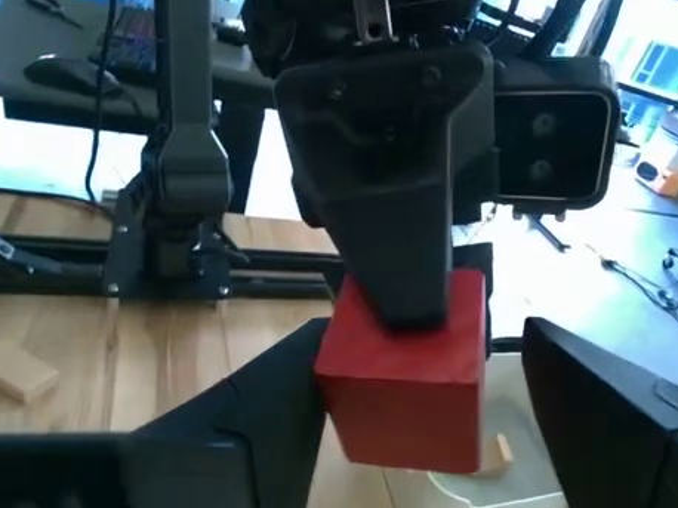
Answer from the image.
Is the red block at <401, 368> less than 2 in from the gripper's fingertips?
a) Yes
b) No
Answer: a)
